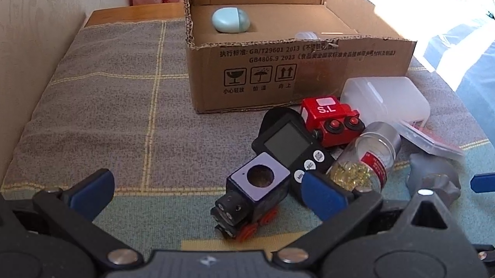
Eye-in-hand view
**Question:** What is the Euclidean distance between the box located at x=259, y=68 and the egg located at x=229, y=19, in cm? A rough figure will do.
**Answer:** It's about 14 centimeters.

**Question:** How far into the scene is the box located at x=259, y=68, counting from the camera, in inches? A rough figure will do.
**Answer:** Maybe 10 inches.

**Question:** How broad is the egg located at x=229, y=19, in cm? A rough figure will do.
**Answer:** About 5 centimeters, judging by the image.

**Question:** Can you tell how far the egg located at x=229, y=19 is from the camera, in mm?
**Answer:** Close to 367 millimeters.

